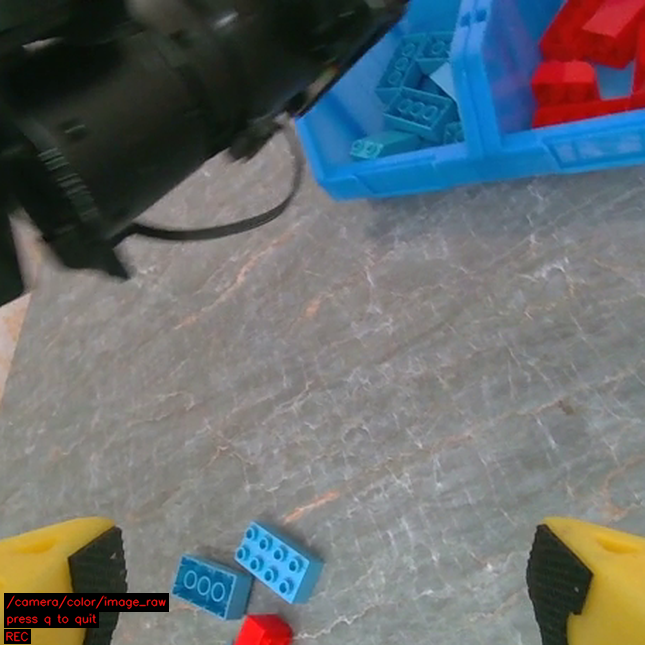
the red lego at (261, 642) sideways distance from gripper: 1.7 inches to the left
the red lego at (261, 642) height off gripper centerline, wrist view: 10.8 inches down
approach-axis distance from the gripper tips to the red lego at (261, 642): 6.8 inches
